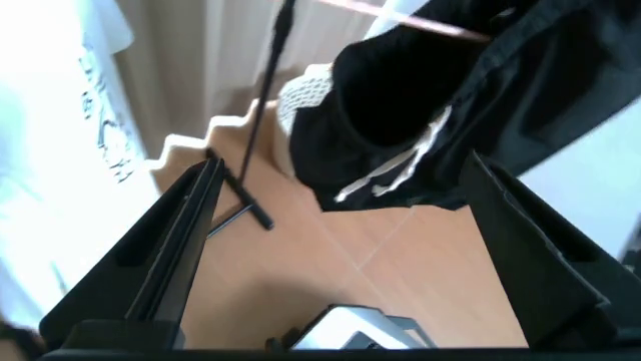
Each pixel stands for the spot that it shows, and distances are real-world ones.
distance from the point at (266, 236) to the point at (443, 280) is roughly 0.776 metres
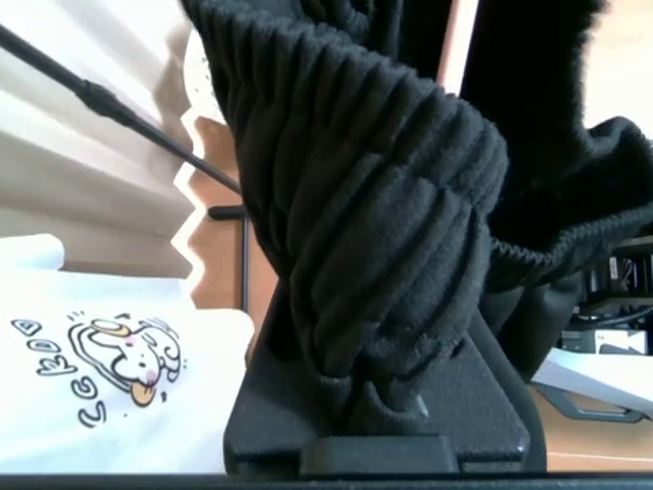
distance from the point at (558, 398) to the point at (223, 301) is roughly 0.935 metres
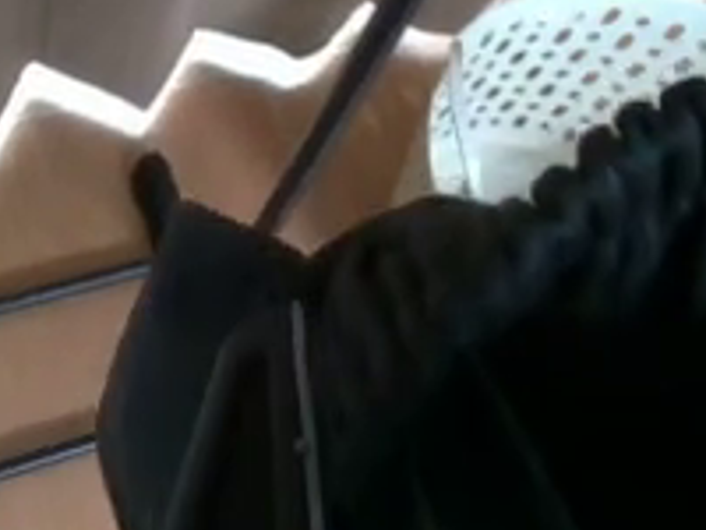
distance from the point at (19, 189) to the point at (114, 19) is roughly 0.229 metres
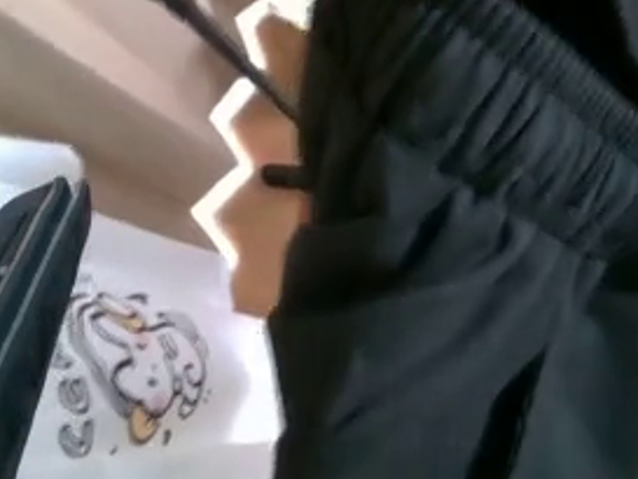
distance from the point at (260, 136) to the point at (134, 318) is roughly 0.854 metres
